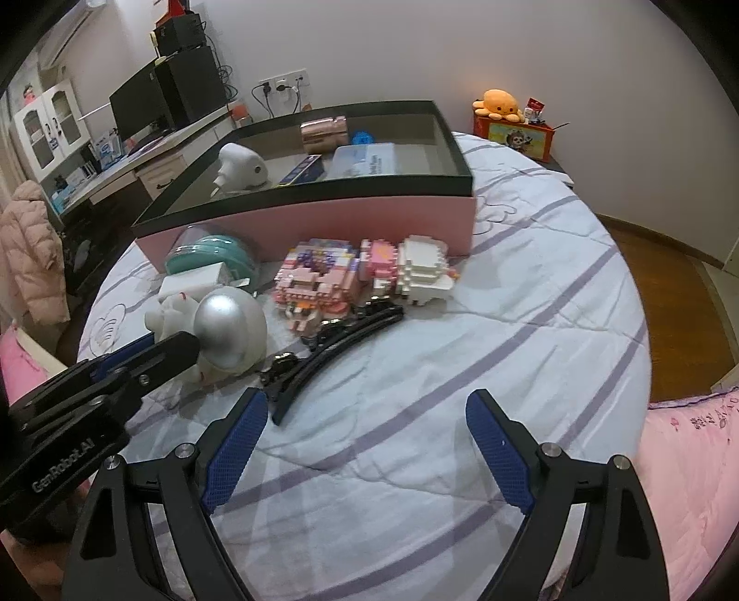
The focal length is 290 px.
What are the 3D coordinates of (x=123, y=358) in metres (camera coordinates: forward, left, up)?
(0.115, 0.134, -0.023)

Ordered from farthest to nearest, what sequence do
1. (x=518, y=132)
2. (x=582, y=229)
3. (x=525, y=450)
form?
(x=518, y=132)
(x=582, y=229)
(x=525, y=450)

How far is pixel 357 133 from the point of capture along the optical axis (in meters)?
0.30

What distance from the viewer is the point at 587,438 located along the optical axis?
99 mm

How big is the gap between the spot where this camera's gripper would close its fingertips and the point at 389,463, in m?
0.03

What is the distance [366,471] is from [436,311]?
0.09 meters

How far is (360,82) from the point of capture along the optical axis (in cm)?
93.9

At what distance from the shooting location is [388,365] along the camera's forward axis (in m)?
0.14

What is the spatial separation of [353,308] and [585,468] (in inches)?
5.46

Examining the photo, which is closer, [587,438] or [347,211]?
[587,438]

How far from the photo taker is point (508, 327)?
0.474ft

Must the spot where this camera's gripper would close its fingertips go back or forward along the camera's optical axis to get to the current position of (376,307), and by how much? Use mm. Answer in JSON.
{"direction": "forward", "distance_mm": 28}

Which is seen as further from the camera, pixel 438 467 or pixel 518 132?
pixel 518 132

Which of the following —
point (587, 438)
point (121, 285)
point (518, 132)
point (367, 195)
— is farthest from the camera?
point (518, 132)

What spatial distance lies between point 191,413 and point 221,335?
0.06m

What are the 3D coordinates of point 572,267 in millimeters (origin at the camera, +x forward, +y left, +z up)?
(163, -149, 36)

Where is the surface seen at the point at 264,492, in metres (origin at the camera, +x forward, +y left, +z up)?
(0.110, 0.046, -0.082)

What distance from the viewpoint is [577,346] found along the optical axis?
13.0 cm

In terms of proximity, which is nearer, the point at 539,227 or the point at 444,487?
the point at 444,487

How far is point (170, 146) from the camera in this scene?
0.74m

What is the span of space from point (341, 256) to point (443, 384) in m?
0.09

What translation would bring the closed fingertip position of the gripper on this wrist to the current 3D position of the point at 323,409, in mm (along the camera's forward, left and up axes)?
(4, 21, -9)

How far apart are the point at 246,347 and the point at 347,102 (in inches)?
52.44

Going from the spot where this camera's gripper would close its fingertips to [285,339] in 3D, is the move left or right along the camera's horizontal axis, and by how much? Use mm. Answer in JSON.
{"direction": "left", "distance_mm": 47}

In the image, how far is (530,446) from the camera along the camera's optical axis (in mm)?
70

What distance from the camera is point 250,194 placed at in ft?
0.53

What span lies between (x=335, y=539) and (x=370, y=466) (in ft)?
0.12
